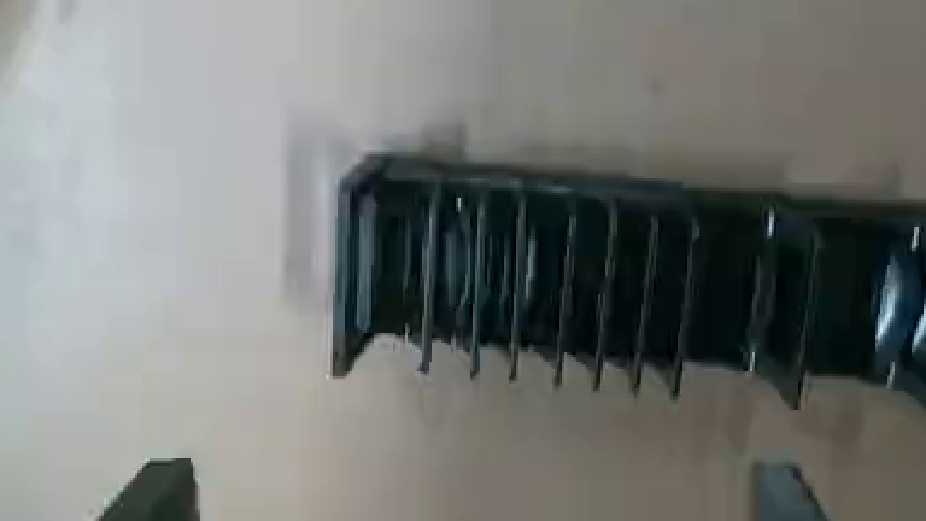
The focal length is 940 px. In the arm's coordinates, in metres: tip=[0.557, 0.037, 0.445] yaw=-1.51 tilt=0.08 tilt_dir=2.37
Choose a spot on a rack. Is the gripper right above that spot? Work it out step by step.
Rack: at (686, 288)
Where the gripper would land: (561, 112)
Error right in the picture ≈ 0.075 m
Error up in the picture ≈ -0.100 m
Picture right, in the arm's axes = (cos(yaw), sin(yaw)) = (cos(-1.51), sin(-1.51)) = (0.061, -0.998)
Picture up, in the arm's axes = (-sin(yaw), cos(yaw)) = (0.998, 0.061)
Move = error right × picture right + error up × picture up = 0.075 × (0.061, -0.998) + (-0.100) × (0.998, 0.061) = (-0.095, -0.081) m
Goal = tip + move = (0.557, 0.037) + (-0.095, -0.081) = (0.462, -0.044) m
Distance to move = √((-0.095)² + (-0.081)²) = 0.125 m
Lined up (within 0.02 m)? 0.125 ≥ 0.02, so no
